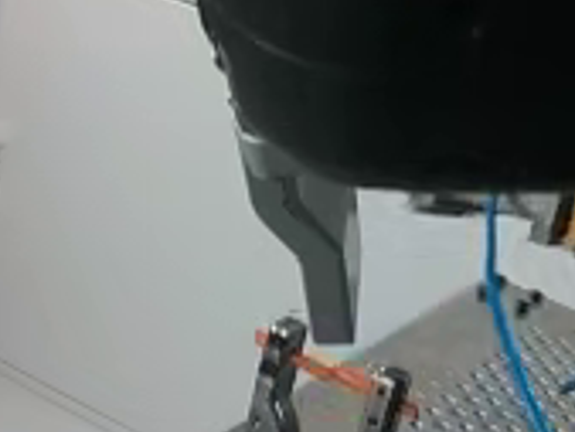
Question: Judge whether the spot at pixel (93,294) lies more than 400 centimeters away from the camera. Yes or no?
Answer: No.

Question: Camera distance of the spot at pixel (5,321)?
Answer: 176.4 centimeters.

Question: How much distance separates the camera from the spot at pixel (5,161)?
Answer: 168.3 centimeters.

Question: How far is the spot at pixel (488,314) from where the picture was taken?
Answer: 68.1 centimeters.

